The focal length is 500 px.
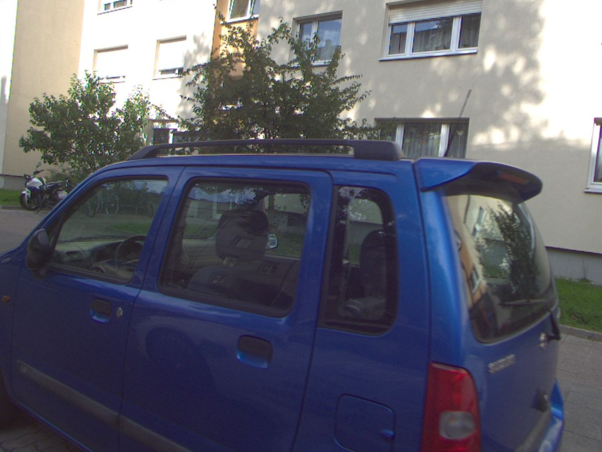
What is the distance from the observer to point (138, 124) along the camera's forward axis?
16.6 m

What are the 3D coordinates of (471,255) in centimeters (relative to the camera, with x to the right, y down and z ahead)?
(52, 9, 150)

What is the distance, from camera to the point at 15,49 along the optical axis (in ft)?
64.3

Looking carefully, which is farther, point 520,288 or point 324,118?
point 324,118

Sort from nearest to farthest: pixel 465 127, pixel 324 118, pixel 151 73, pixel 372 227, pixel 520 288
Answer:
1. pixel 372 227
2. pixel 520 288
3. pixel 324 118
4. pixel 465 127
5. pixel 151 73

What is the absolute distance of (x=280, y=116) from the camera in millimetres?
9228

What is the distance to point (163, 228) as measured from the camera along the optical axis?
83.1 inches

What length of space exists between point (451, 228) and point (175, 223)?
1.21 meters

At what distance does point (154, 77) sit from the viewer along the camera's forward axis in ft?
59.9

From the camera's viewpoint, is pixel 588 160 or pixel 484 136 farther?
pixel 484 136

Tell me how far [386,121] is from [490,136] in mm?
2270

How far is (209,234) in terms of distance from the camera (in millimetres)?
3937

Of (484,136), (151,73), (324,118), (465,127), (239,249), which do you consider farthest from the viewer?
(151,73)

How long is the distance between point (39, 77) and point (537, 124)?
18.8 meters

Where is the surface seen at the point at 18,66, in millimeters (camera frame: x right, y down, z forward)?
(-10825, -5899, 19733)

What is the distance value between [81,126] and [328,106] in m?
10.3

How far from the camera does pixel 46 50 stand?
20.4 metres

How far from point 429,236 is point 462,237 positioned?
0.21 meters

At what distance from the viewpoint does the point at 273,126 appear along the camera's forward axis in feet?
34.0

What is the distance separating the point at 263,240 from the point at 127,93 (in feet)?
61.2

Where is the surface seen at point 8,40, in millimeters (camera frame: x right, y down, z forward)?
(-11305, -6909, 19902)

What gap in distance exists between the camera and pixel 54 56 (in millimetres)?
20699

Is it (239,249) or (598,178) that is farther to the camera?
(598,178)
